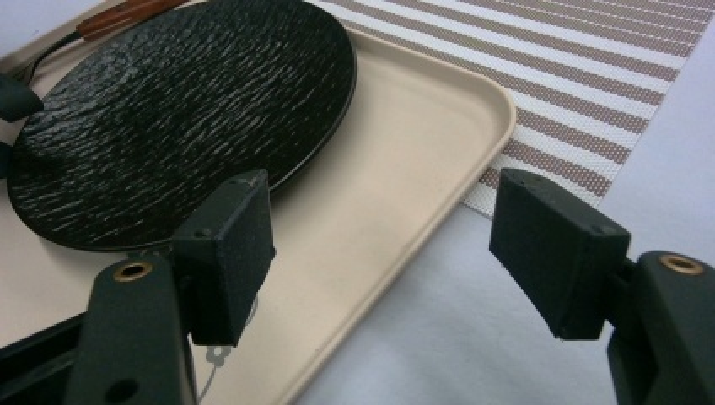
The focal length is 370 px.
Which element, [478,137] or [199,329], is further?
[478,137]

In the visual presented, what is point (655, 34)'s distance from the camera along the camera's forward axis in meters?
0.21

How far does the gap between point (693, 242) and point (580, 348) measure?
0.07 metres

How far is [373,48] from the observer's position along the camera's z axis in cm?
24.0

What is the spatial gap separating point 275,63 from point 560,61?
17.3 centimetres

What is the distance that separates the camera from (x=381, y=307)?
0.15 m

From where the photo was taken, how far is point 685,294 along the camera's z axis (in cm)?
6.2

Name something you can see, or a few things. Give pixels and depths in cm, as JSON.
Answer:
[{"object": "black textured plate", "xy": [169, 108], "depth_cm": 22.8}, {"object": "brown-striped placemat", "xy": [591, 83], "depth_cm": 20.3}, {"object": "beige tray", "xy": [405, 169], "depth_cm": 18.7}]

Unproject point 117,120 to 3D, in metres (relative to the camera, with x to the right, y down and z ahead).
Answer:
(-0.149, -0.052, 0.226)

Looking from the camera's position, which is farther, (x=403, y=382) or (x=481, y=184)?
(x=481, y=184)

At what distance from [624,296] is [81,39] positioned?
1.392 feet

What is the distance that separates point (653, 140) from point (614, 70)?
5.4 cm

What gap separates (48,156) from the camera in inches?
8.52

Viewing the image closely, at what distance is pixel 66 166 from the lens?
8.25 inches

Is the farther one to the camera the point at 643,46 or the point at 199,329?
the point at 643,46

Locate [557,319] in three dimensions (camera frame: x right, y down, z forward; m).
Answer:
(0.045, 0.026, 0.081)

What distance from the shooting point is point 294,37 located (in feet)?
0.79

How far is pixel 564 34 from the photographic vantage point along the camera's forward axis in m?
0.23
